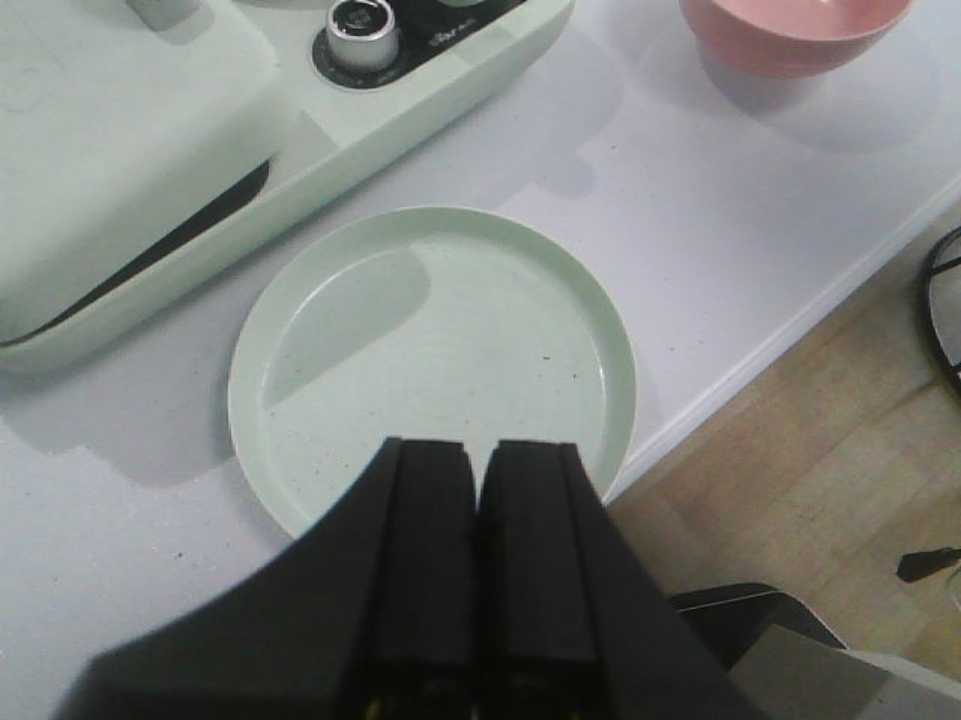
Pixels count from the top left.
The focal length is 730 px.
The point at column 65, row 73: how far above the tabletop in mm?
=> Roughly 111 mm.
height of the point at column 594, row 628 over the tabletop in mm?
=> Roughly 251 mm.
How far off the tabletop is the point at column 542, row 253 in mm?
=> Roughly 16 mm.
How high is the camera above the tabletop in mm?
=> Roughly 329 mm.
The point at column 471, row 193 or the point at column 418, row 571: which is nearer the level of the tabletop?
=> The point at column 471, row 193.
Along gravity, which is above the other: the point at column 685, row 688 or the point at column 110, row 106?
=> The point at column 685, row 688.
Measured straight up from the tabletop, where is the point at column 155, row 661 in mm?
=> Roughly 259 mm.
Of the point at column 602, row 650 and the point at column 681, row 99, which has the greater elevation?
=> The point at column 602, row 650.
